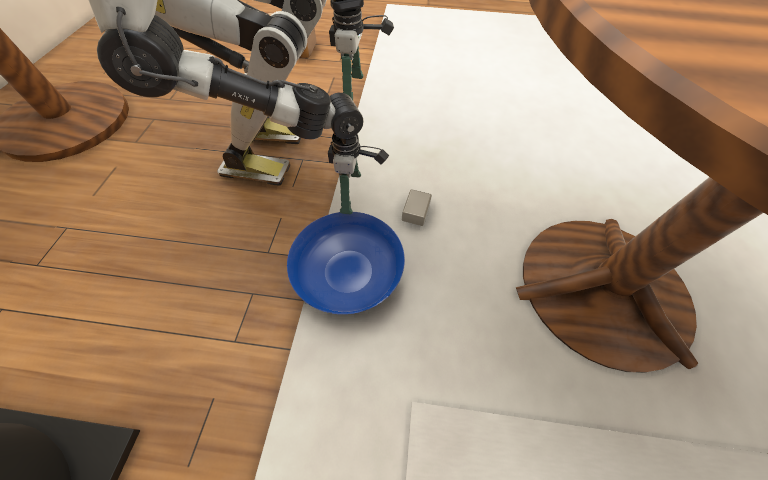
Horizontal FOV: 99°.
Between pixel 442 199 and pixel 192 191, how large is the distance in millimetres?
823

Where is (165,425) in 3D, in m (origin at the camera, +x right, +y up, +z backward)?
(-0.481, -0.408, -0.719)

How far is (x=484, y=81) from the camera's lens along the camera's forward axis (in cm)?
141.0

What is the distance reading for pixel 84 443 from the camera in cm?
67.8

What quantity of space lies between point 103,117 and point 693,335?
78.42 inches

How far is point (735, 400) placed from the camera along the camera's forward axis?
2.441ft

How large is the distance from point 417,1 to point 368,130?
1.174 m

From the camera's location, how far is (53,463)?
62.2 centimetres

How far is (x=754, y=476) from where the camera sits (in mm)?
663

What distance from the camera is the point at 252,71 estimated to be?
0.763 metres

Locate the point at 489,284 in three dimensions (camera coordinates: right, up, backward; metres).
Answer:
(0.288, -0.121, -0.891)

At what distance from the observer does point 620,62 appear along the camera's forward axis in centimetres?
24.0

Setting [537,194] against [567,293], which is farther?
[537,194]

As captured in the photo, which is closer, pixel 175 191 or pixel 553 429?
pixel 553 429

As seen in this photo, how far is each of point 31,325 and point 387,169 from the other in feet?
3.476

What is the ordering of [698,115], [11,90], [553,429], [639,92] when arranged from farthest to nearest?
[11,90]
[553,429]
[639,92]
[698,115]

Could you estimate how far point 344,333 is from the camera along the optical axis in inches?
31.99

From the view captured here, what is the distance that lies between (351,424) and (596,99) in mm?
1511

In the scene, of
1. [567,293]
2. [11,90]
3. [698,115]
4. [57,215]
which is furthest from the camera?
[11,90]

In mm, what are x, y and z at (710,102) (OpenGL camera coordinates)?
(202, 85, -202)

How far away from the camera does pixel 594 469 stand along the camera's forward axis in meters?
0.665

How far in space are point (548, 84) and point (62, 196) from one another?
1.862 m

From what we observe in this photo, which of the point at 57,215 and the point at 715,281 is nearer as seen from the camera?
the point at 715,281
